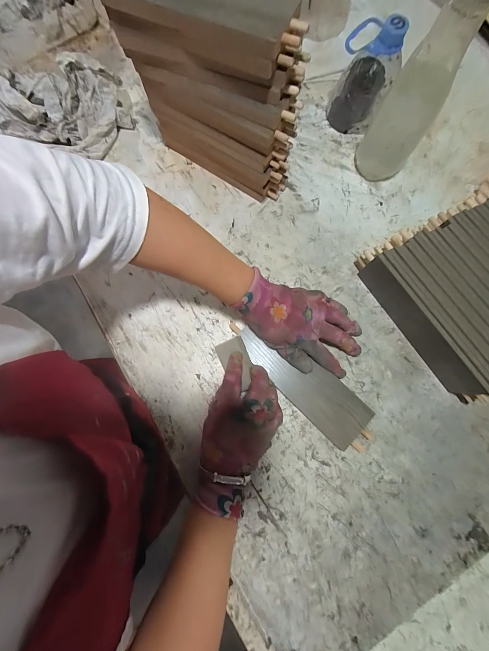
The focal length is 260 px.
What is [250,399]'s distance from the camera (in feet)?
0.98

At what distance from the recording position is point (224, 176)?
42.8 cm

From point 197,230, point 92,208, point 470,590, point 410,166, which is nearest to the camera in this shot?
point 92,208

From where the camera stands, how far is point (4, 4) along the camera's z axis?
45.2 centimetres

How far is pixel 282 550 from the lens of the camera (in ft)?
1.12

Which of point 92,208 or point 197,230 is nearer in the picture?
point 92,208

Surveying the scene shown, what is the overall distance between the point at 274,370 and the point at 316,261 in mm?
179

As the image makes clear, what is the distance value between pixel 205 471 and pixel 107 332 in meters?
0.24

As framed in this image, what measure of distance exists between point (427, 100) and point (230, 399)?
0.42 m

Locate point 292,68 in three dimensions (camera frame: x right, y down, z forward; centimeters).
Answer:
(4.9, -26.6, 26.6)

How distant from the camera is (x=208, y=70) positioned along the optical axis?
0.960ft

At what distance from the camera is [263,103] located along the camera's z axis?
0.980 feet

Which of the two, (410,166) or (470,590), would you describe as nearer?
(470,590)

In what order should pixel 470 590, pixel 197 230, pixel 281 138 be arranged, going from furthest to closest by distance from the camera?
pixel 470 590
pixel 281 138
pixel 197 230

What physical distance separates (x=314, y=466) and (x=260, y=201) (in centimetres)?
40.2

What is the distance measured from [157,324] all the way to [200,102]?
0.981 feet

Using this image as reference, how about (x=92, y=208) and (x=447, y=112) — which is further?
(x=447, y=112)

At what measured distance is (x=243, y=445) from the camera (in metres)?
0.29

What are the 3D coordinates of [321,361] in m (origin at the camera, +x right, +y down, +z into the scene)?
(0.101, 0.046, 0.350)

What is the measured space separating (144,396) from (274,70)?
16.22 inches

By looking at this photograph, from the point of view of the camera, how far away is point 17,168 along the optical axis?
0.555ft

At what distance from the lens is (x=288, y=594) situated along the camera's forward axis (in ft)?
1.09

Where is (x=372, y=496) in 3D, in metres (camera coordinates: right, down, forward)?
(0.165, 0.219, 0.353)
